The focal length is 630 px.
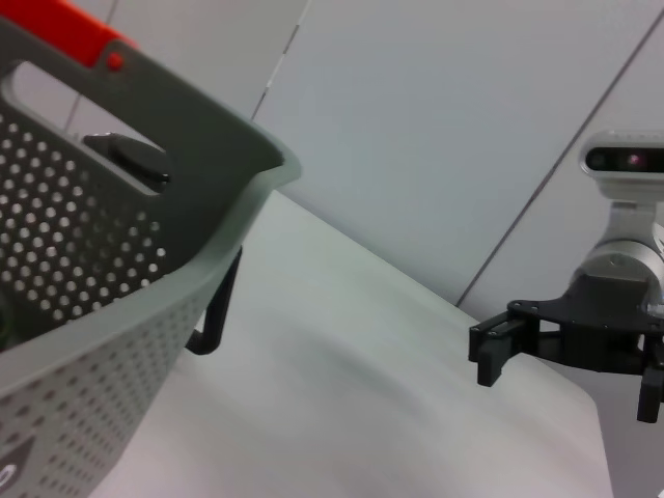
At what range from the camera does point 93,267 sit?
0.359 metres

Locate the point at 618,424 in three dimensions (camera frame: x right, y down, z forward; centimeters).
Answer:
(39.4, 23.1, 85.6)

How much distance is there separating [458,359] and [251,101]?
43.3 cm

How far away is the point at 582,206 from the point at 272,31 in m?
0.450

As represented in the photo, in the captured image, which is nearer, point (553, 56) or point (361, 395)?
point (361, 395)

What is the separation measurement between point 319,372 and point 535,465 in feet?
0.734

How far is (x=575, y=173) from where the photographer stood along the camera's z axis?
2.630 ft

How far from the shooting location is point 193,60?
0.668m

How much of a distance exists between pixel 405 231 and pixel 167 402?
1.760 ft

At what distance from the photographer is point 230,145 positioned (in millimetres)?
321

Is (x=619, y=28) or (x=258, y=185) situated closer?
(x=258, y=185)

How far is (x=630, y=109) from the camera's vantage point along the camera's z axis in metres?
0.769

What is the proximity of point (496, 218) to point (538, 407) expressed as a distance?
0.260 m

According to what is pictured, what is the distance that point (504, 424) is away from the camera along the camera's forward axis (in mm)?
621

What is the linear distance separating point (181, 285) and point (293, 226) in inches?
23.22

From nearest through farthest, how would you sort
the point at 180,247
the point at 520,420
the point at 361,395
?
1. the point at 180,247
2. the point at 361,395
3. the point at 520,420

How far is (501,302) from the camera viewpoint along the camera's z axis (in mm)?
865

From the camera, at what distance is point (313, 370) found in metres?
0.527

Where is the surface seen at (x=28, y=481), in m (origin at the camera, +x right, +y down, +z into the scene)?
(-0.096, 0.075, 0.207)

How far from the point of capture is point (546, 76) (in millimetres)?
787

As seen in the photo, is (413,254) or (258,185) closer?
(258,185)

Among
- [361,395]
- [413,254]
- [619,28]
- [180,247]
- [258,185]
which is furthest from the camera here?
[413,254]

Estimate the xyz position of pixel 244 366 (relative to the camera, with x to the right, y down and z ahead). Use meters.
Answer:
(-0.061, 0.086, 0.481)
